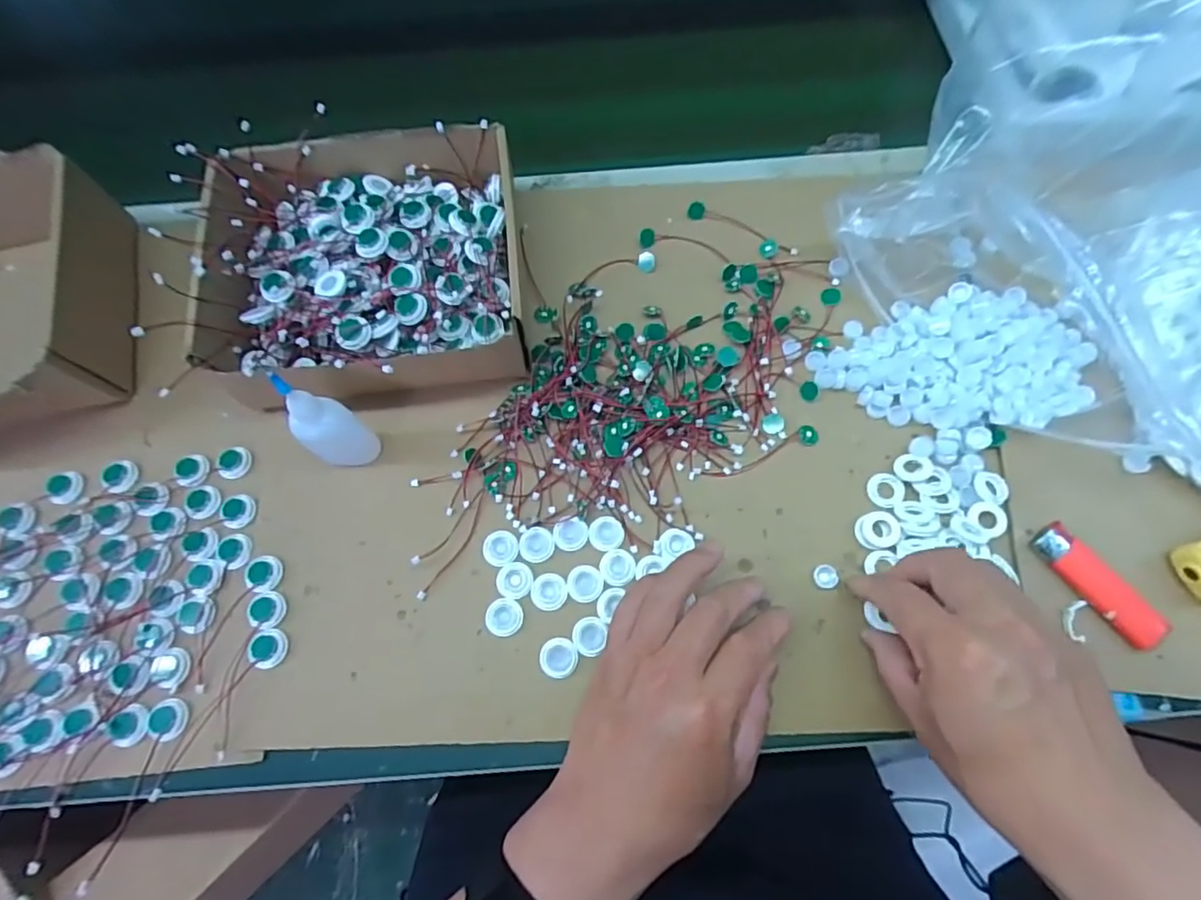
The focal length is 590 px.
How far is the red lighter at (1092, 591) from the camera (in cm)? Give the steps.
Edge pixels: (1041, 528), (1160, 643)
Real span: about 10.0 cm
Span in pixels = sqrt((1160 - 1041)^2 + (643 - 528)^2) = 165 px
Distance = focal length * real span / span in pixels = 590 * 10.0 / 165 = 35.8 cm
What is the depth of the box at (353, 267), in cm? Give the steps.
Edge pixels: (192, 267), (519, 267)
Real span: about 23.4 cm
Span in pixels = 519 - 192 = 327 px
Distance = focal length * real span / span in pixels = 590 * 23.4 / 327 = 42.2 cm
